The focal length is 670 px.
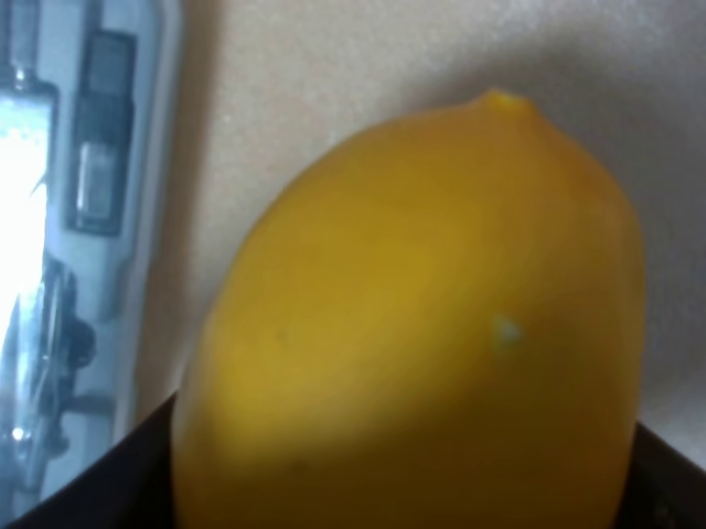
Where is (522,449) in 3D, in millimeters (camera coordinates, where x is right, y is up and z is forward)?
(18, -19, 72)

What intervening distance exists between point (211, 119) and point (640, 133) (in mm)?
82

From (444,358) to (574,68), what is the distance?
78 millimetres

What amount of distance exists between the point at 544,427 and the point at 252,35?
0.274ft

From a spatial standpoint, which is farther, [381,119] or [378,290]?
[381,119]

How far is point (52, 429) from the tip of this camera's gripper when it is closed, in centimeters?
6.1

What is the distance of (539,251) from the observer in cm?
7.7

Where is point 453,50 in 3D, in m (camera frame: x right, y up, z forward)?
(0.017, 0.040, 0.122)

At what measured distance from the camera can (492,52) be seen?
0.403ft

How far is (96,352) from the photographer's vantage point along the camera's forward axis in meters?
0.12

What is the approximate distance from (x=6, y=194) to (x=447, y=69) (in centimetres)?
7.9

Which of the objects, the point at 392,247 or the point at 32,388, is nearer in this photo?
the point at 392,247

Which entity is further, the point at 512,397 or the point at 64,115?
the point at 64,115

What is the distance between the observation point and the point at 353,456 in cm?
6.9

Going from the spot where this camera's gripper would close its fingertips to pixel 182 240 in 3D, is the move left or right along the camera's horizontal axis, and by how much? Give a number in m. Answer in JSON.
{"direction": "left", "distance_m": 0.037}

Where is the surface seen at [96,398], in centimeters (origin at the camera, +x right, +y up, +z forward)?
(-4.9, -2.4, 12.7)

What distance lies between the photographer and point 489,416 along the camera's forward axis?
7.1 centimetres

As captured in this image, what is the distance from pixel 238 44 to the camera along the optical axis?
0.12 metres

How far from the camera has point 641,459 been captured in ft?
0.30

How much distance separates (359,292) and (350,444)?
0.053 ft

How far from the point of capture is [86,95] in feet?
0.36

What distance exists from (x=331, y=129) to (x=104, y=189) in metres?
0.04

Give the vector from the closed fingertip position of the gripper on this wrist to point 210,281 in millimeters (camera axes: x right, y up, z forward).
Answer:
(-33, 28, 7)

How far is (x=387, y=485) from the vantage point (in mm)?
69

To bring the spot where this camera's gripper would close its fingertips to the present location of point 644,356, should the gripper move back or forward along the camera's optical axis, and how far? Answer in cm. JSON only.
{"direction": "forward", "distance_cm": 2.2}
